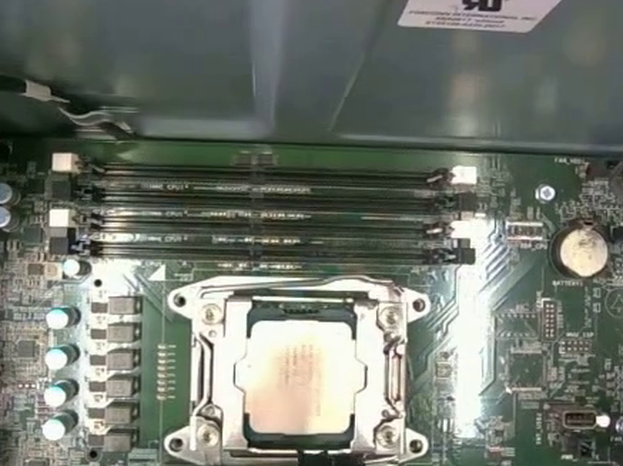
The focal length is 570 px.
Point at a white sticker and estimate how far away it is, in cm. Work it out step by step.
Location: (432, 7)
Opposite edges: (406, 6), (547, 14)
Size in pixels = sqrt((547 - 406)**2 + (14 - 6)**2) = 141 px
Actual size ~ 3.1 cm
Depth = focal length * actual size / size in pixels = 570 * 3.1 / 141 = 12.5 cm
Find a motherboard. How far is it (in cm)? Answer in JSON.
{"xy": [141, 321], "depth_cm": 22.4}
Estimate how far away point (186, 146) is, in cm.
22.7
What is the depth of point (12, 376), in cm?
22.0
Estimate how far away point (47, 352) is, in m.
0.213
